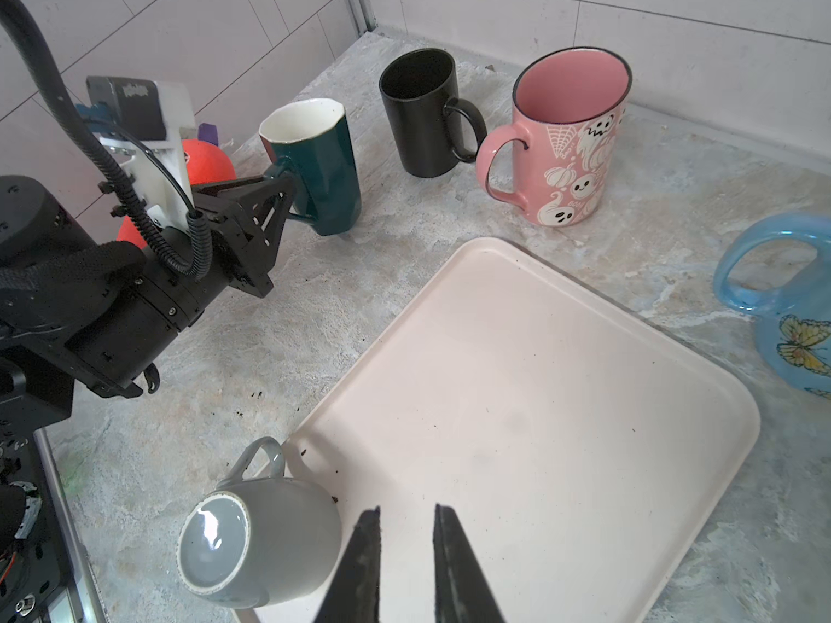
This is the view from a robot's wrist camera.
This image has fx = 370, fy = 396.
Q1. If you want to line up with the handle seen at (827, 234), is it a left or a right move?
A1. right

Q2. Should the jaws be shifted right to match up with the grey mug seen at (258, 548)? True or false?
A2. False

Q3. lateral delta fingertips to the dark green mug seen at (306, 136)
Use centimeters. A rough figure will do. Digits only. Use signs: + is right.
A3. -10

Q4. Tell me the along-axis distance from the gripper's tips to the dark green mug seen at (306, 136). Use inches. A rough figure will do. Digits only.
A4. 13

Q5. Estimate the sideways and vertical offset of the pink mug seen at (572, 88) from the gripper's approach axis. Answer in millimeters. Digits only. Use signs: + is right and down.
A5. (142, -110)

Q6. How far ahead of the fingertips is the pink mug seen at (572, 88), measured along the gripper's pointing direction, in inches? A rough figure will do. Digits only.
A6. 12

